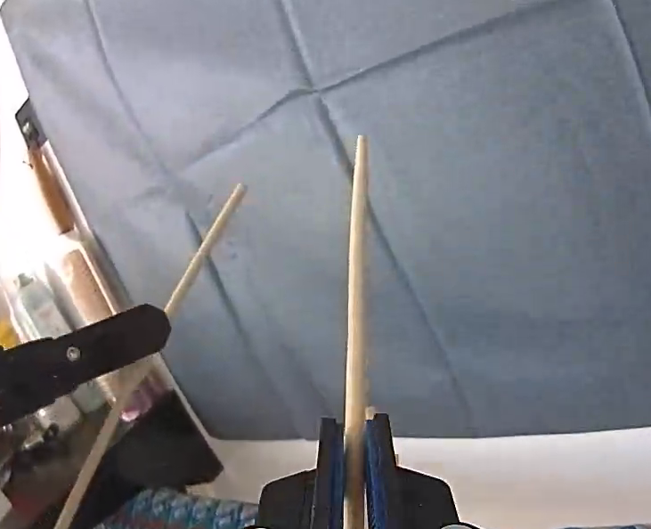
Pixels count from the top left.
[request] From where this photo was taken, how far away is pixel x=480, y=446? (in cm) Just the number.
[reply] 43.8
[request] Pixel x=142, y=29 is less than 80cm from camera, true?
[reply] Yes.
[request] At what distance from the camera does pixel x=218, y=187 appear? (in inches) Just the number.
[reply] 18.3
